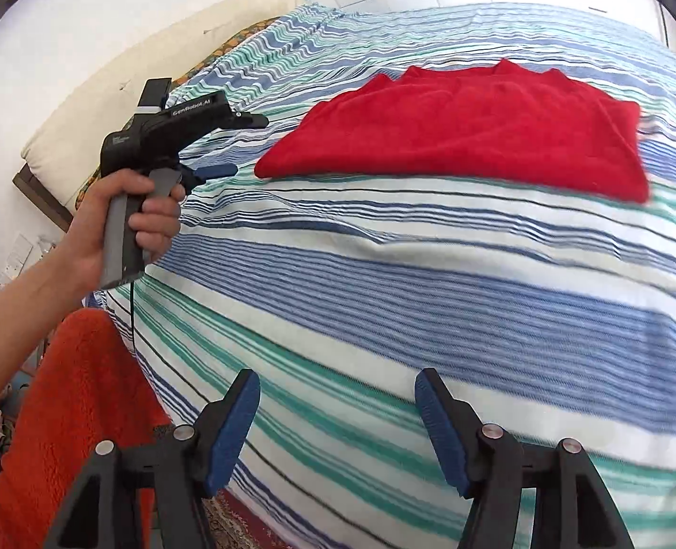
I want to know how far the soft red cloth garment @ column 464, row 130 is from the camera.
Roughly 18.6 centimetres
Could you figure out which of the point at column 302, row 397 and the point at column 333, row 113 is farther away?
The point at column 333, row 113
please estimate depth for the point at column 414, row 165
Roughly 18.6 centimetres
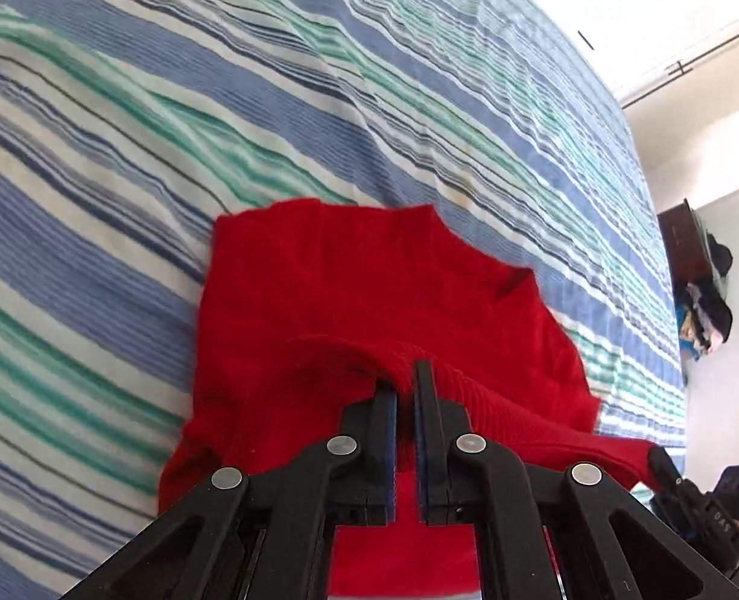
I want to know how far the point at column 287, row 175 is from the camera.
Roughly 25.6 centimetres
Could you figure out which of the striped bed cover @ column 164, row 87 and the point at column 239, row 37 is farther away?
The point at column 239, row 37
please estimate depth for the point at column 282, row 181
Roughly 25.3 centimetres
